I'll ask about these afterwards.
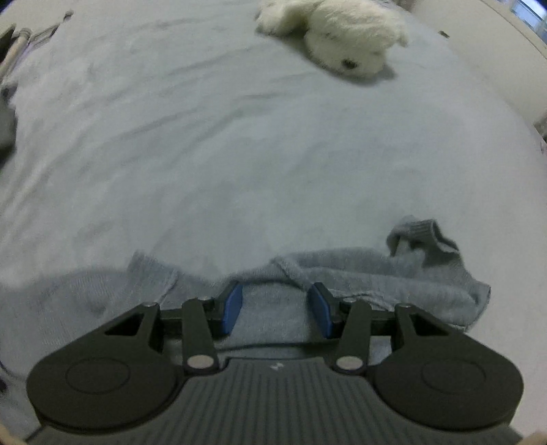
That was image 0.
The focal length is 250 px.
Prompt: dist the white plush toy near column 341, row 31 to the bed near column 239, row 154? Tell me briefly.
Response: I'd say 8.2 inches.

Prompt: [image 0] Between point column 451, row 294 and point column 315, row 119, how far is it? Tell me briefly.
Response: approx 7.9 inches

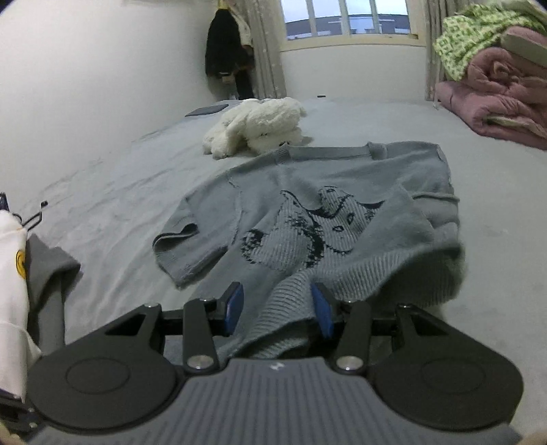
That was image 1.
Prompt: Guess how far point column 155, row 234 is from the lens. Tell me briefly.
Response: Maybe 12.4 inches.

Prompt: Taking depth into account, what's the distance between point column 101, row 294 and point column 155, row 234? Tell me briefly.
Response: It comes to 4.4 inches.

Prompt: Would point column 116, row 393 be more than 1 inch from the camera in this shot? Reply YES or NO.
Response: YES.

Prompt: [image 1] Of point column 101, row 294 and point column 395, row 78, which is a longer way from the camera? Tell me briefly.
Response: I think point column 395, row 78.

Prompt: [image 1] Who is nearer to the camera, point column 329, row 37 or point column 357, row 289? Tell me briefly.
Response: Should be point column 357, row 289.

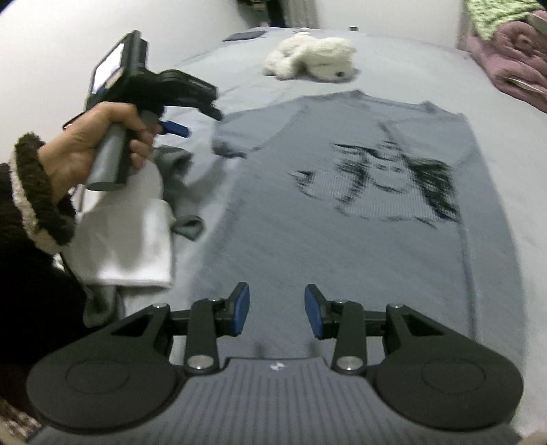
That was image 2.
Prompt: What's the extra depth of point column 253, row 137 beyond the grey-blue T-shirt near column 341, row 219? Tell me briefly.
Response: Roughly 5.6 inches farther from the camera.

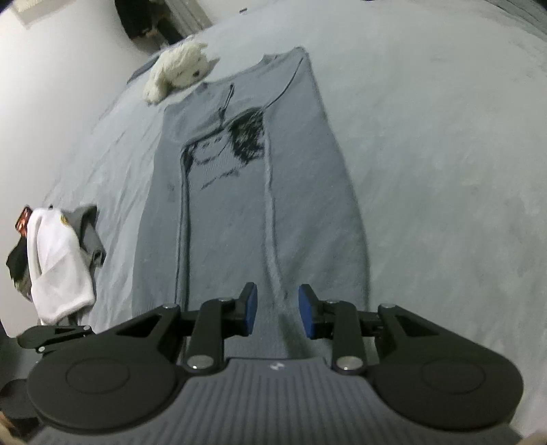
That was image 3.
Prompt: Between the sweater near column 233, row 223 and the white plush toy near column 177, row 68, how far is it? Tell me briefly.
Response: approx 22.7 inches

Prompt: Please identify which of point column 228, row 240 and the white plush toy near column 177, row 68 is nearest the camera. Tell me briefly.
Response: Point column 228, row 240, I think.

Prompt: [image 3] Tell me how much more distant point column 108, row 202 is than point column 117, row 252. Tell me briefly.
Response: About 3.8 inches.

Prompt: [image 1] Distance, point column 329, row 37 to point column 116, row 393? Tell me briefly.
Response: That's roughly 100.8 inches.

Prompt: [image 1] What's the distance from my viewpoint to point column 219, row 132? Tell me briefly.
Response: Point column 219, row 132 sits about 23.3 inches away.

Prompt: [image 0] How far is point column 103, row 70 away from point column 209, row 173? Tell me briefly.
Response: My estimate is 9.5 inches.

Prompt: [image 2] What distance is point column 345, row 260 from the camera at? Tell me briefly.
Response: It's about 9.3 inches away.

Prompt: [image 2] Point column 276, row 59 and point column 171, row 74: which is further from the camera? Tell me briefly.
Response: My answer is point column 276, row 59.

